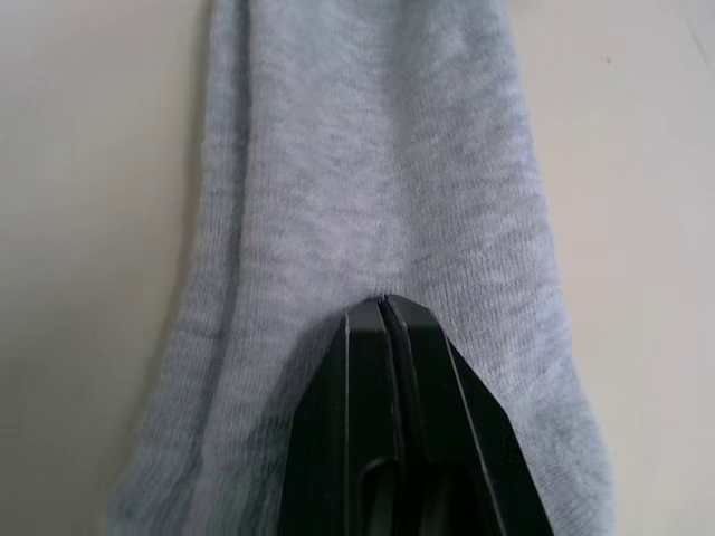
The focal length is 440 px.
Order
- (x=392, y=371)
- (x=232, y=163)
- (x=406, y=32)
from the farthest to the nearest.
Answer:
(x=406, y=32) > (x=232, y=163) > (x=392, y=371)

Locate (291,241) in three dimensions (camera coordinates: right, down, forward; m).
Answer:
(-0.014, -0.005, 0.088)

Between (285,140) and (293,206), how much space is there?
0.048 feet

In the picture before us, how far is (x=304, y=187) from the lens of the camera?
0.305ft

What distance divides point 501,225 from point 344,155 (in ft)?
0.131

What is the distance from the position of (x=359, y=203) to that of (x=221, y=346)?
1.71 inches

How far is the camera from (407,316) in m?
0.075

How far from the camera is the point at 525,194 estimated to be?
10.6 cm

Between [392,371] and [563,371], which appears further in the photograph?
[563,371]

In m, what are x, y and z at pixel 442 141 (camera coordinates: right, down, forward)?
(0.021, -0.031, 0.108)

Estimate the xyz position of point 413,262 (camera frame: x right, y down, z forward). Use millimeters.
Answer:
(13, -1, 99)

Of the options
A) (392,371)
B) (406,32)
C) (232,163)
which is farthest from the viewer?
(406,32)

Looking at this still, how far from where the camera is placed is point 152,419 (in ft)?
0.251

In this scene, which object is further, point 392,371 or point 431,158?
point 431,158

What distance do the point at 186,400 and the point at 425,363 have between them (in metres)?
0.043

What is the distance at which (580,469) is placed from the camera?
0.286 feet

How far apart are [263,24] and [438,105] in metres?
0.046

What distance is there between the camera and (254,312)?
81mm

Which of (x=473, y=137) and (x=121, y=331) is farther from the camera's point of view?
(x=473, y=137)

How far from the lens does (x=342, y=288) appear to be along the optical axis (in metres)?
0.091

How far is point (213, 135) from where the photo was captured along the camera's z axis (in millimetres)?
92

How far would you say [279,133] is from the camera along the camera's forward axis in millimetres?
92
